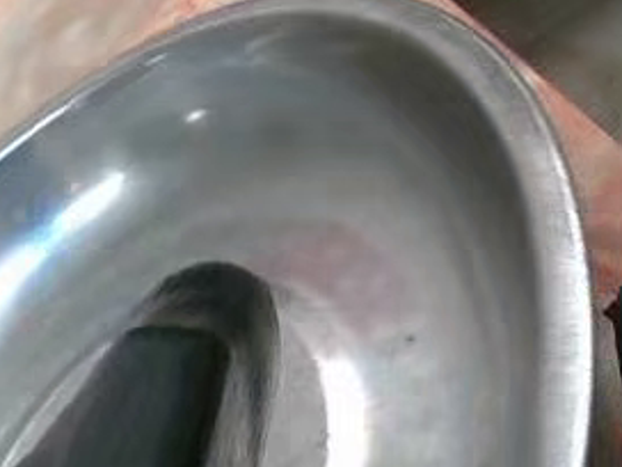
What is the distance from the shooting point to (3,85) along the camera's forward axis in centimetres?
36.0

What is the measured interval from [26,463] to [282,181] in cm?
11.7

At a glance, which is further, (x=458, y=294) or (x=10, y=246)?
(x=10, y=246)

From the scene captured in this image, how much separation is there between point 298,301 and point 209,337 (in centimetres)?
8.8

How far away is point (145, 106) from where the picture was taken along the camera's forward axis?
0.661ft

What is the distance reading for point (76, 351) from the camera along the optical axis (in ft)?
0.663

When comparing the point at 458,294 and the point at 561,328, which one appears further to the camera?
the point at 458,294

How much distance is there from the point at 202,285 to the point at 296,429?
0.195 feet

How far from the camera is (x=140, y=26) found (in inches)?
12.44

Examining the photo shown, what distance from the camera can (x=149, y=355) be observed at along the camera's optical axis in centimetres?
7.7

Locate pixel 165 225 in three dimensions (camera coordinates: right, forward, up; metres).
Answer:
(-0.031, 0.202, 0.002)

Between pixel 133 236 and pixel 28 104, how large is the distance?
146 millimetres

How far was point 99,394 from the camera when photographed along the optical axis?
0.073 m

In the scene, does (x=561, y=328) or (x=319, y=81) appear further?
(x=319, y=81)

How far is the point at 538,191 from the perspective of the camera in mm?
110

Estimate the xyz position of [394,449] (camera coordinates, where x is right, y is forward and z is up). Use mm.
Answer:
(13, 136, -32)

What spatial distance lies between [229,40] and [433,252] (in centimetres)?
6.5

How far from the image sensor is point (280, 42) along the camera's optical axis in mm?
176

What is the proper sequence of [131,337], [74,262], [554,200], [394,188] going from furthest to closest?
[74,262] → [394,188] → [554,200] → [131,337]

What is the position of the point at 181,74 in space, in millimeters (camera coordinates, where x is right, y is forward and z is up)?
(-26, 194, 32)

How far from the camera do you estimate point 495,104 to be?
125mm

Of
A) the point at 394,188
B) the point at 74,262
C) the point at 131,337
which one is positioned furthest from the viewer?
the point at 74,262

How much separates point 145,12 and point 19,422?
167 millimetres
